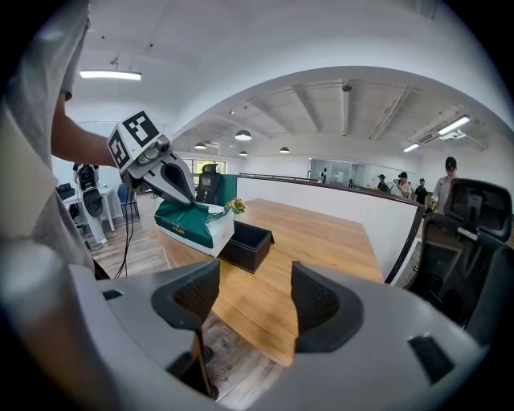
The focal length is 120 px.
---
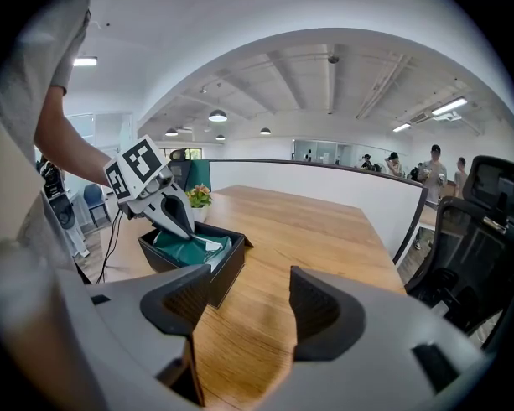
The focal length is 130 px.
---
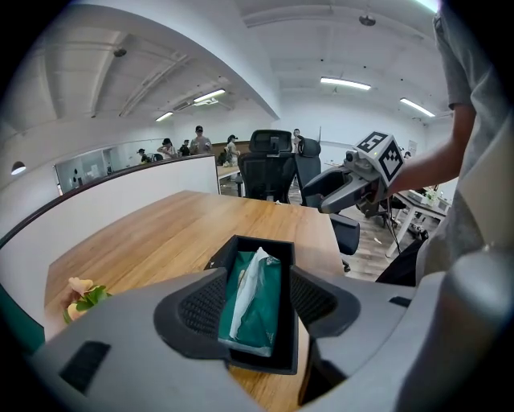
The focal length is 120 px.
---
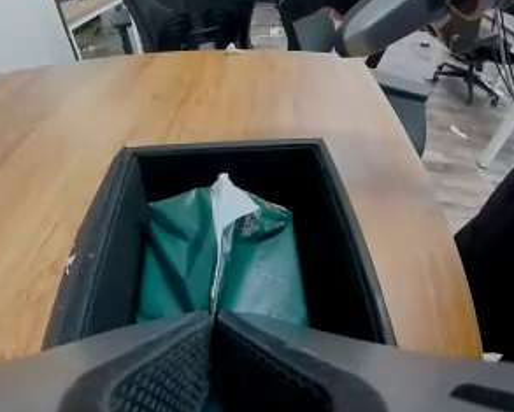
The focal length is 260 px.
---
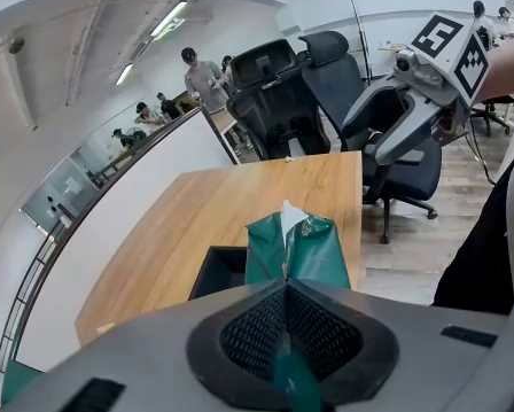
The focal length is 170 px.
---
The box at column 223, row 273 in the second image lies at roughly 0.19 metres from the camera.
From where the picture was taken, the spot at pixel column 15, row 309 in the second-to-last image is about 0.16 metres away.
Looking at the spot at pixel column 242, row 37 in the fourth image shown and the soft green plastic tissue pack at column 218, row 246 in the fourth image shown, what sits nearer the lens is the soft green plastic tissue pack at column 218, row 246 in the fourth image shown.
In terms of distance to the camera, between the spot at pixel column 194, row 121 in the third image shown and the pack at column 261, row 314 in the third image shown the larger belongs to the spot at pixel column 194, row 121 in the third image shown.
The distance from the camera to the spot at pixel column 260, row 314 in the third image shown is 0.12 metres.
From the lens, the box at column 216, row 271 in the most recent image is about 0.35 metres away.
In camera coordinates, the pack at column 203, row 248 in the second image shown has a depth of 0.22 metres.
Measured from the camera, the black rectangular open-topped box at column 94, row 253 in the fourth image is 0.10 metres away.
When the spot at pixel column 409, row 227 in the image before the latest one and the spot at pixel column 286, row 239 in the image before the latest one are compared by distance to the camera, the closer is the spot at pixel column 286, row 239 in the image before the latest one.
